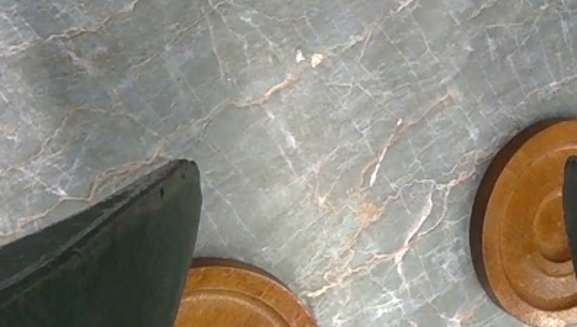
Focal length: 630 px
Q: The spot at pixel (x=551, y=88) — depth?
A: About 30.9 cm from the camera.
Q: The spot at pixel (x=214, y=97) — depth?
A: About 25.8 cm from the camera.
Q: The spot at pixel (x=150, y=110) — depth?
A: About 25.2 cm from the camera.
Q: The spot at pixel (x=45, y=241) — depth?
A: About 10.2 cm from the camera.
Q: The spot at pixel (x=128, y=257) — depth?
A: About 11.4 cm from the camera.
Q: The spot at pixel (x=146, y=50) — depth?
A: About 24.7 cm from the camera.
